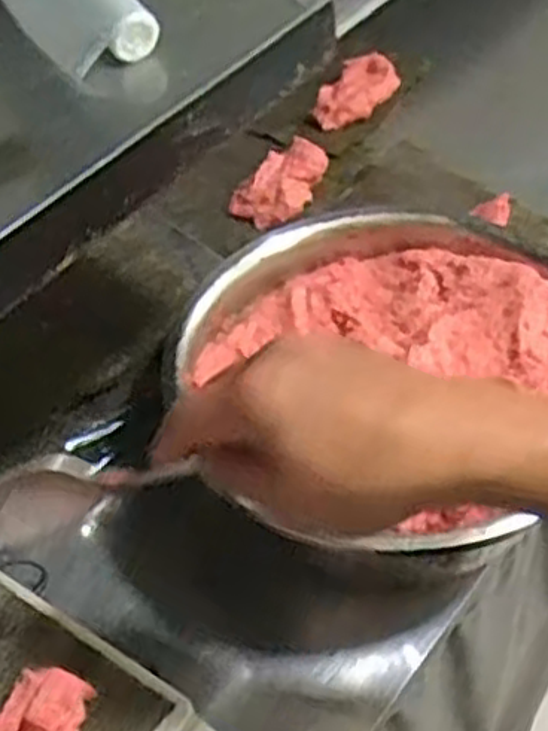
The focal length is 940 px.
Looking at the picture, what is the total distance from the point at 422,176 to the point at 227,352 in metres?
0.331

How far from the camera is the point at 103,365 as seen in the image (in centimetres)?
70.2

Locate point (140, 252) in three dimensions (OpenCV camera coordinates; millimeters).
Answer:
(-107, -90, 774)

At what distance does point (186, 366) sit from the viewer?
0.616 m

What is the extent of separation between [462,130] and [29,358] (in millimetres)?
781

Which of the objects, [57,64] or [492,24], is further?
[492,24]

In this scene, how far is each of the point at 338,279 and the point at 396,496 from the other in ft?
1.115

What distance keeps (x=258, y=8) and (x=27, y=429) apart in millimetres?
335

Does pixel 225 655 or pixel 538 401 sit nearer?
pixel 538 401

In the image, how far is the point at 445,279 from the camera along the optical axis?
66.8 centimetres

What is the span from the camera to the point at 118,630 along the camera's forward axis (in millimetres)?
614

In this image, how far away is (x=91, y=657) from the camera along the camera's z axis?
0.528 m

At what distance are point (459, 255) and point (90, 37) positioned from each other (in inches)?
11.72

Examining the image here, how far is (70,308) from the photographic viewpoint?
69.6 centimetres

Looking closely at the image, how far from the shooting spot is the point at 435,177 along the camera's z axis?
0.884 meters

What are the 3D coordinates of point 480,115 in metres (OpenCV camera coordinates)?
(0.265, -0.319, 1.249)

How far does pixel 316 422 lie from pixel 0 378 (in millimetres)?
381

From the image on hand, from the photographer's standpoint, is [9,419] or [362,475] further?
[9,419]

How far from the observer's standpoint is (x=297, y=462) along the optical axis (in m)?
0.381

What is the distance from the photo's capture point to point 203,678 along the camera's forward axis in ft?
1.971

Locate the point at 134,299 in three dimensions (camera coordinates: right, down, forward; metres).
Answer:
(-0.106, -0.049, 0.727)

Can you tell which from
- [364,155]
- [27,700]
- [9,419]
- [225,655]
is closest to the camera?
[27,700]

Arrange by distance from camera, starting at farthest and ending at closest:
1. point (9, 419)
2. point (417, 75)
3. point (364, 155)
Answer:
point (417, 75) > point (364, 155) > point (9, 419)
